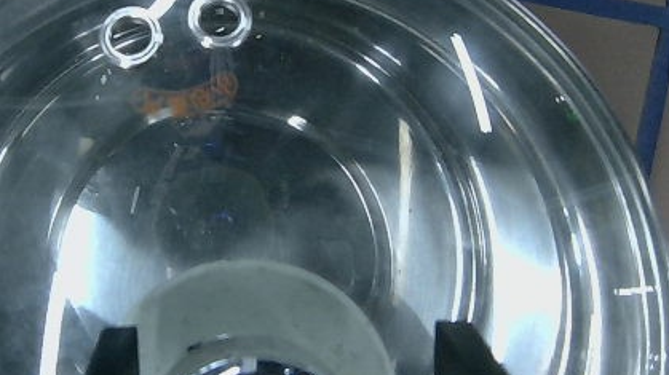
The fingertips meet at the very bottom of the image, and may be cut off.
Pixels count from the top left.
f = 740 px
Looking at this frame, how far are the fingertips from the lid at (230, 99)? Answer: The gap is 7.7 centimeters.
